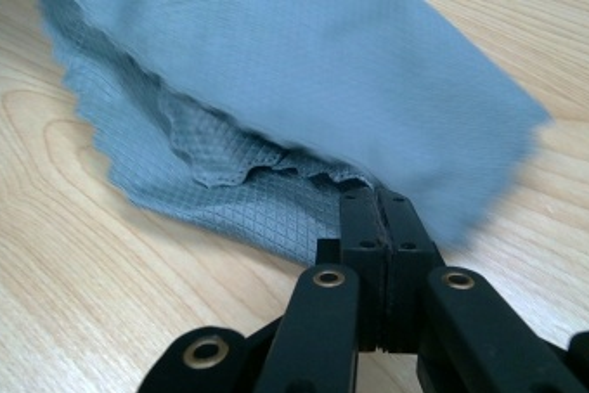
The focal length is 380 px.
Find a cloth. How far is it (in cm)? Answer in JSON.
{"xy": [260, 104], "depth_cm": 11.7}
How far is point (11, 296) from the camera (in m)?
0.113
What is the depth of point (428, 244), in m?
0.077
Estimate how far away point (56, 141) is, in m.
0.143
